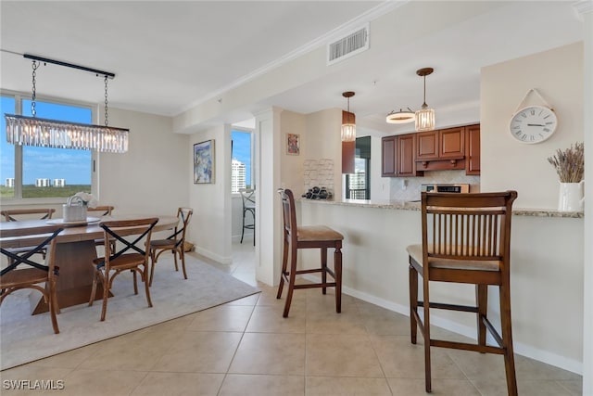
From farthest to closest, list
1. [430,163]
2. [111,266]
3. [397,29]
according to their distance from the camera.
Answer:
[430,163], [111,266], [397,29]

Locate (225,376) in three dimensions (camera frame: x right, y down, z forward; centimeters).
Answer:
(-43, 109, 165)

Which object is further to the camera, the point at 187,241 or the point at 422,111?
the point at 187,241

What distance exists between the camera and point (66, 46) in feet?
8.10

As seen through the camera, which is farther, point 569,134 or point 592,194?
point 569,134

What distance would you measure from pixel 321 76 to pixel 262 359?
2227 millimetres

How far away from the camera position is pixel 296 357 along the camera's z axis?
6.01 feet

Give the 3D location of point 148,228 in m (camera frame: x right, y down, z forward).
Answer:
(-1.38, 0.29, 2.52)

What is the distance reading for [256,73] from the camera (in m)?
2.97

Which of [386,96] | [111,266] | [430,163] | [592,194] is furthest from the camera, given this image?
[430,163]

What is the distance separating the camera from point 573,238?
167 centimetres

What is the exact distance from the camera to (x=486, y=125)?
7.29 feet

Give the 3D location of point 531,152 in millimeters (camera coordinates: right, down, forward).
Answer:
(1758, -340, 2023)

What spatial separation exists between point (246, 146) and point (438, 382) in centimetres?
530

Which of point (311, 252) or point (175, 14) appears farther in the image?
point (311, 252)

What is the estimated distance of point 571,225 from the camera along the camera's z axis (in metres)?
1.68

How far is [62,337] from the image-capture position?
2066 mm

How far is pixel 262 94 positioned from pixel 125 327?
2514mm

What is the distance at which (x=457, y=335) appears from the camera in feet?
6.92

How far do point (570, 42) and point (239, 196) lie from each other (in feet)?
17.2

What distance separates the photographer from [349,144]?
3457mm

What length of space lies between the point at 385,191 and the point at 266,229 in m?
3.11

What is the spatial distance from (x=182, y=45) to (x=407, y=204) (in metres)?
2.48
